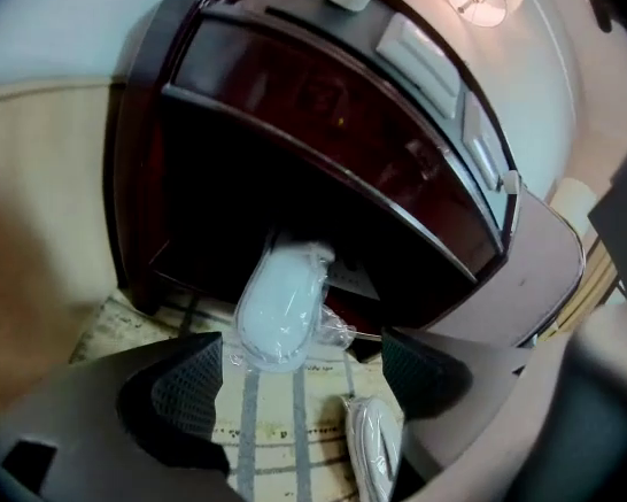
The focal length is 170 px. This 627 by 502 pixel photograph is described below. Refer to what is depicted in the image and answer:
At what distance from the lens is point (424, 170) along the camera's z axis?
12.5 cm

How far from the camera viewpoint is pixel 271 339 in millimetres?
156

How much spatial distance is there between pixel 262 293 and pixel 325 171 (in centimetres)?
13.2

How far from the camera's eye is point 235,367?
0.235m

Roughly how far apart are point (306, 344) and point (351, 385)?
0.819 ft

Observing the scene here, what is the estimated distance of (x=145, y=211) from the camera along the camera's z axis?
0.384ft

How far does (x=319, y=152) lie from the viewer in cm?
11.1

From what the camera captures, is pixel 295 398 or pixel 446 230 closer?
pixel 446 230

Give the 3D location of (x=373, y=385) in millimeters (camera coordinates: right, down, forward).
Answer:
(143, 313, 341)

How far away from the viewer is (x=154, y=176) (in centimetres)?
10.6

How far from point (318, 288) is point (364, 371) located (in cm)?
29.5

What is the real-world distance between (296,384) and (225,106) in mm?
378

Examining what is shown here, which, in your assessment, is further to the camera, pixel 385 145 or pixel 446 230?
pixel 446 230

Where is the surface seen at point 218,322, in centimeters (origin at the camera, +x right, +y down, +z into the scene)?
(-16.6, 12.8, 27.2)

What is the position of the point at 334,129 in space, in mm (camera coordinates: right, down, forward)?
(15, -83, 104)

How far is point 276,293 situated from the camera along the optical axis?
182mm

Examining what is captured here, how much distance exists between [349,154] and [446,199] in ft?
0.348

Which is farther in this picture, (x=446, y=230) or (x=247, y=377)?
(x=247, y=377)

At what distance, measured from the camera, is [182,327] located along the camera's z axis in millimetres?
227

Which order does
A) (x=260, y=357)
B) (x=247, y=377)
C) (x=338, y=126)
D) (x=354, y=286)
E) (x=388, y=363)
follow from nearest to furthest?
1. (x=388, y=363)
2. (x=338, y=126)
3. (x=260, y=357)
4. (x=247, y=377)
5. (x=354, y=286)

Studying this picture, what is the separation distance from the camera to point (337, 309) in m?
0.293

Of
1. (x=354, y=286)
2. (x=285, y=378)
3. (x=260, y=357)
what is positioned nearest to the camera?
(x=260, y=357)

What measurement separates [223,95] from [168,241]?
187 millimetres
